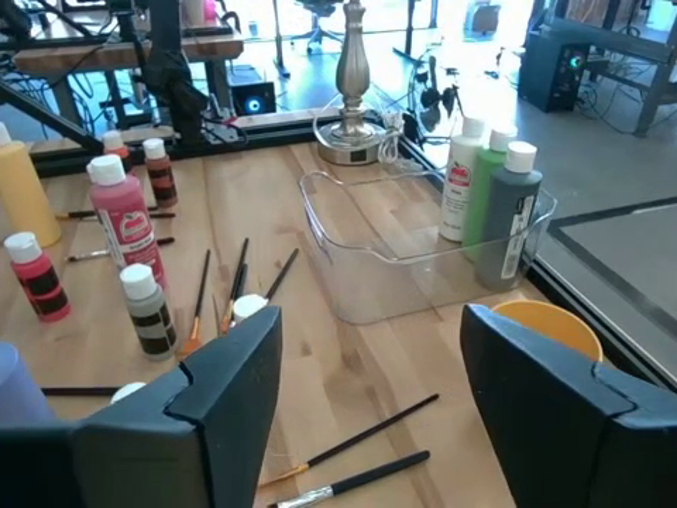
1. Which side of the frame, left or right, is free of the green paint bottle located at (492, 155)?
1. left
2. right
1.
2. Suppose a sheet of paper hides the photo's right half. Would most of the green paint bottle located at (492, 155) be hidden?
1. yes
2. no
1.
